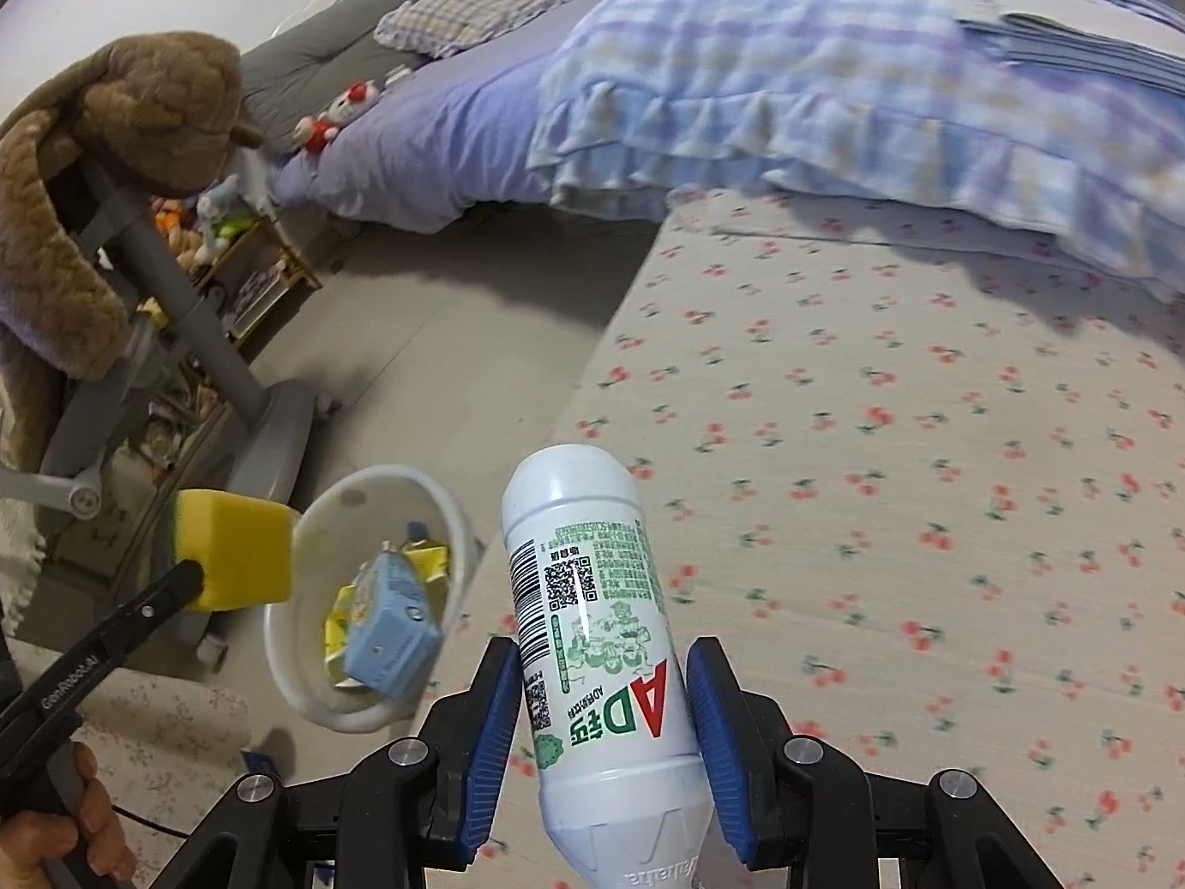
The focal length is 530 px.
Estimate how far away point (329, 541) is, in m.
0.381
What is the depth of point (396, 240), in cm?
129.6
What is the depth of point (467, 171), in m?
0.664
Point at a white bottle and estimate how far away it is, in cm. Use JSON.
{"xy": [624, 779], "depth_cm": 9.2}
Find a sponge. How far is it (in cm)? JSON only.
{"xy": [233, 536], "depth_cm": 21.2}
